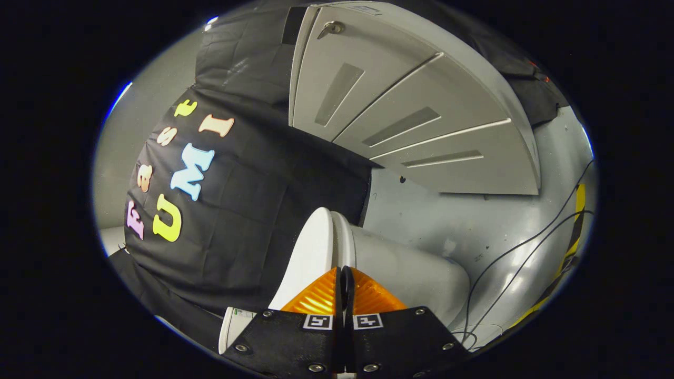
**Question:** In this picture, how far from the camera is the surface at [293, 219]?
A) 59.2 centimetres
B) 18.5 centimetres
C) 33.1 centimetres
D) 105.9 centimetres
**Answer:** D)

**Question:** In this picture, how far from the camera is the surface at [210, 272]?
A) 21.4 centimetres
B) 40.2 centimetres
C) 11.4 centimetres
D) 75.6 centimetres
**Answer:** D)

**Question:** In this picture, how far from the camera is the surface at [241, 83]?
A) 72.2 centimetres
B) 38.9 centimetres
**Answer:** A)

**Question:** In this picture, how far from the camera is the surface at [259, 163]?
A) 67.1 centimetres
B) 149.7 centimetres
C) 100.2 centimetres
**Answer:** C)

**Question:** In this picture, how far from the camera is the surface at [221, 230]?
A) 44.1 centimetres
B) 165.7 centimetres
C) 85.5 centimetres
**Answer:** C)

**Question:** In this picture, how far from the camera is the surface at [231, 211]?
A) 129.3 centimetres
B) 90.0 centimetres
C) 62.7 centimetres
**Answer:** B)

